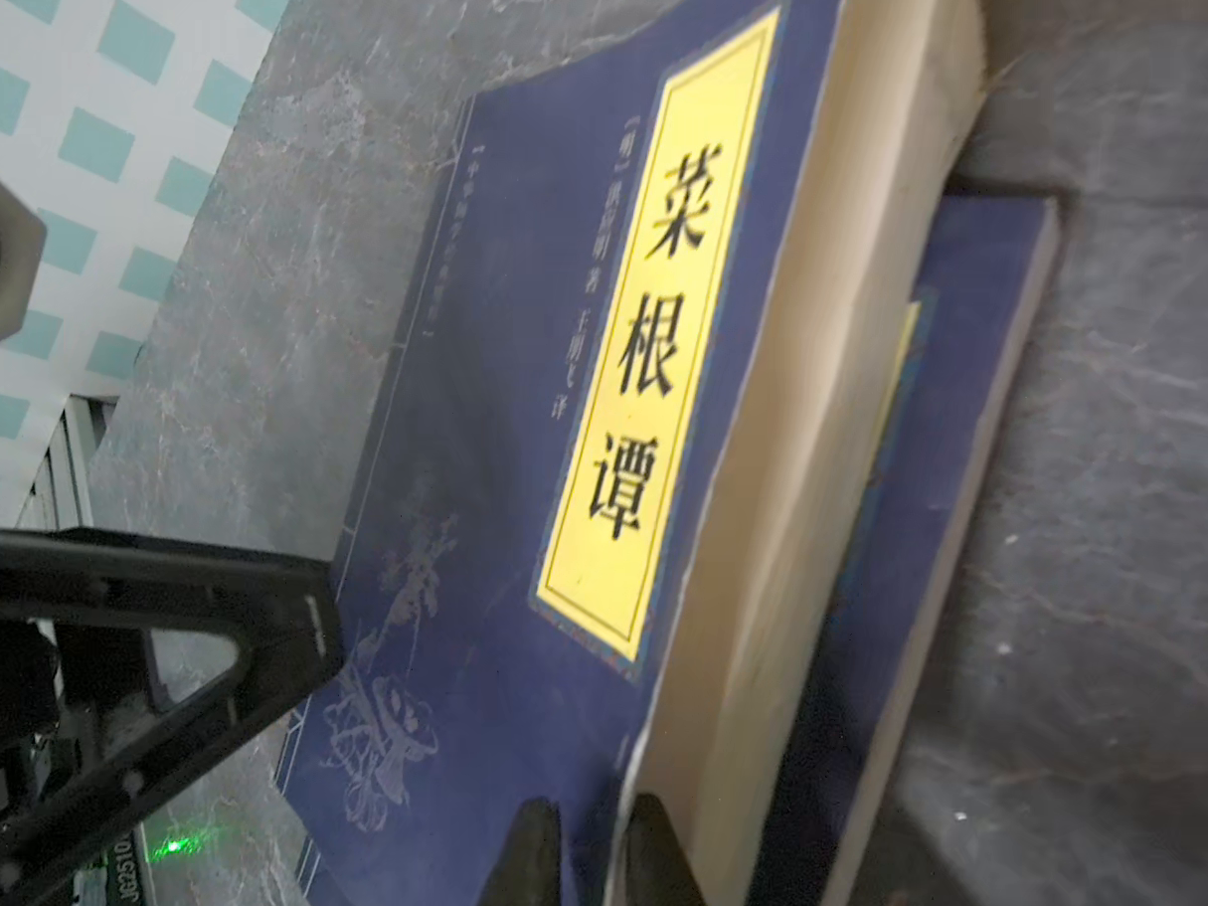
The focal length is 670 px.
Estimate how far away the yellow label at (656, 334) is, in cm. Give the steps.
Real size: about 9.0 cm
Edges: (584, 630), (728, 40)
Size in pixels = sqrt((728 - 584)^2 + (630 - 40)^2) = 607 px
Depth = focal length * real size / size in pixels = 670 * 9.0 / 607 = 9.9 cm
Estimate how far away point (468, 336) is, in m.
0.16
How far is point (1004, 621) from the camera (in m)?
0.10
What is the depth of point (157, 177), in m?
0.41
